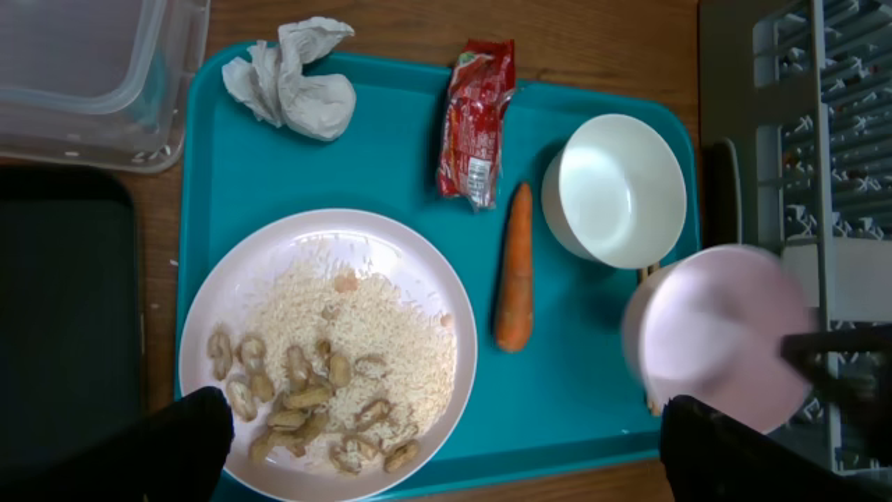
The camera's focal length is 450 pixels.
Sliding the bowl seen at <615, 197> straight sideways out of the frame, which way is the longer trip, right or left?
A) left
B) right
A
Is it true that the bowl seen at <615, 197> is anywhere but the left half of the image?
A) yes
B) no
A
